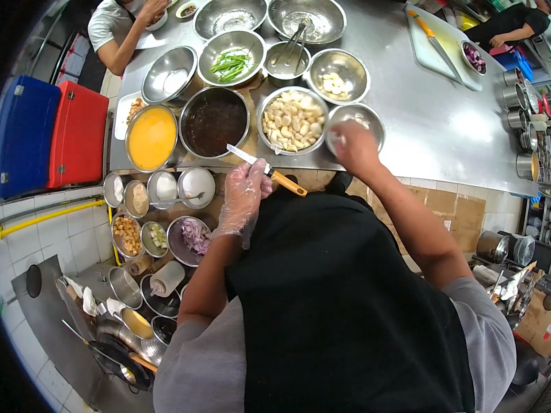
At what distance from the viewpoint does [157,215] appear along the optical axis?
681mm

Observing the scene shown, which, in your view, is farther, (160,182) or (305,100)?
(160,182)

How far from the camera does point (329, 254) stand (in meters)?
0.313

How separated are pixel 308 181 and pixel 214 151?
3.312 ft

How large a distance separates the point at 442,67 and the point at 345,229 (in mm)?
777

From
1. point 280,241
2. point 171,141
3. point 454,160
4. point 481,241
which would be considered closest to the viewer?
point 280,241

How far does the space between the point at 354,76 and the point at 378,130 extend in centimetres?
17.5

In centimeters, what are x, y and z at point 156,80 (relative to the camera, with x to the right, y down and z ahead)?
(-35.0, -34.5, 45.0)

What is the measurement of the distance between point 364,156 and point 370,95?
0.301 meters

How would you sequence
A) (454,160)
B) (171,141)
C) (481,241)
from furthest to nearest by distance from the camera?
(481,241), (454,160), (171,141)

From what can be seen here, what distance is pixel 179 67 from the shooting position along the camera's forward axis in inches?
17.62

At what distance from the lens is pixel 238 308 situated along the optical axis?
0.232 metres

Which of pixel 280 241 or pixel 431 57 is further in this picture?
pixel 431 57

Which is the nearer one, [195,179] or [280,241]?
[280,241]

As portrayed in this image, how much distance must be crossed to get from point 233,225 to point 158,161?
11.34 inches

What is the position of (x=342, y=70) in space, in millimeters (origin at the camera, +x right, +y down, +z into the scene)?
(174, -386, 487)

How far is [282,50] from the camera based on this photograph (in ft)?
1.519

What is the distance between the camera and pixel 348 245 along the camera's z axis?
0.995ft

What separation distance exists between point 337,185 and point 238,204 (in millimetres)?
1125

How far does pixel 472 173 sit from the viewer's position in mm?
573

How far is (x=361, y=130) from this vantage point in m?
0.383

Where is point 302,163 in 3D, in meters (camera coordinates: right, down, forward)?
(0.072, -0.121, 0.578)

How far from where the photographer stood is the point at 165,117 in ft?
1.585
